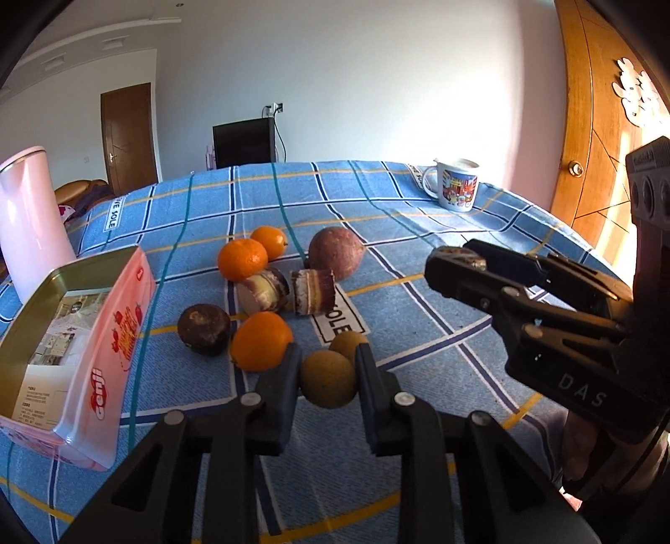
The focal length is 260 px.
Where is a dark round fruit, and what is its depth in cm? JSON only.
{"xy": [203, 325], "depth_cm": 15.4}
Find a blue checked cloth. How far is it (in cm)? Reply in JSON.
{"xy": [326, 490], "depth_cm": 9.3}
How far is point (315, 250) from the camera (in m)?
0.216
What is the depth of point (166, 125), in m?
2.652
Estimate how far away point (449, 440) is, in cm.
6.3
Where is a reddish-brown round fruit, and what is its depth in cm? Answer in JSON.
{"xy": [336, 250], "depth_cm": 21.0}
